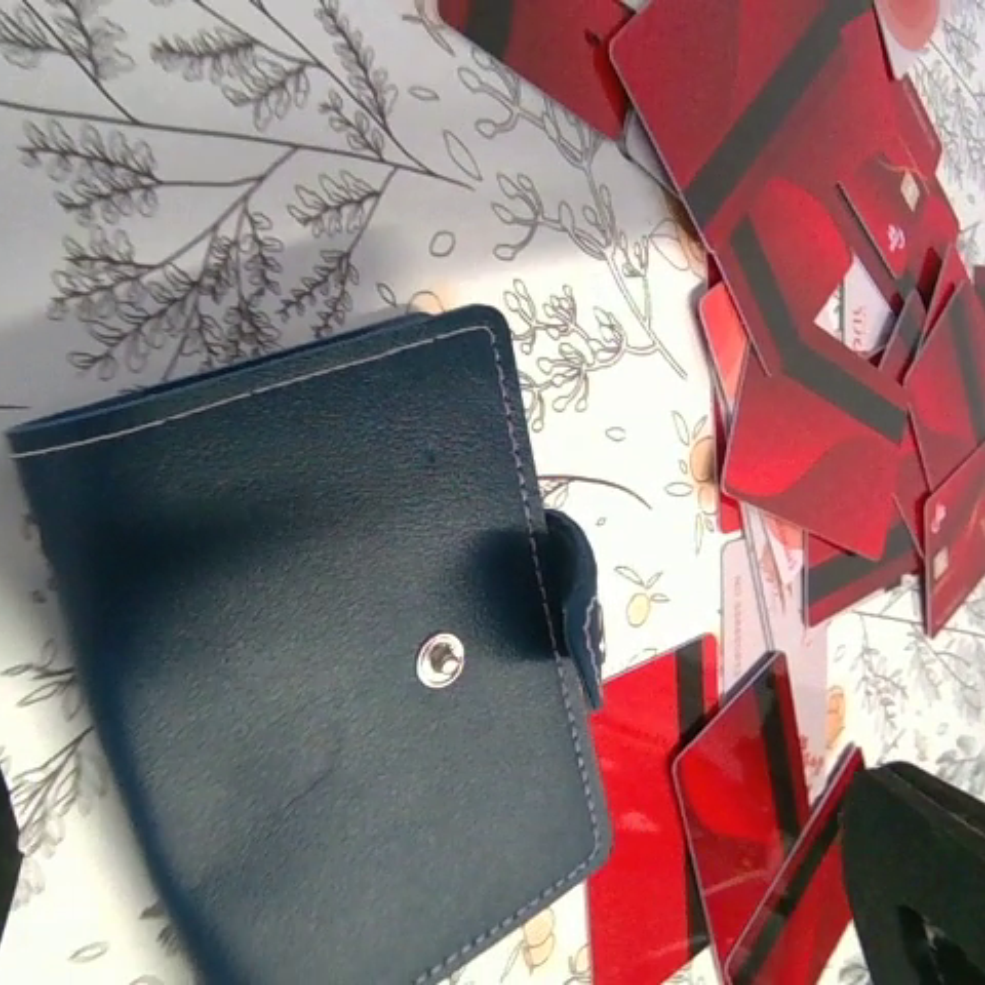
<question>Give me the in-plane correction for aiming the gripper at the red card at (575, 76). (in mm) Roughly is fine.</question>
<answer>right: 30 millimetres, then up: 72 millimetres</answer>
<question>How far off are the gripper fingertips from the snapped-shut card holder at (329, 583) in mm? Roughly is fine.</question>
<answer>around 42 millimetres</answer>
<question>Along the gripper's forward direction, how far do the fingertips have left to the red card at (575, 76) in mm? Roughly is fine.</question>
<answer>around 129 millimetres</answer>
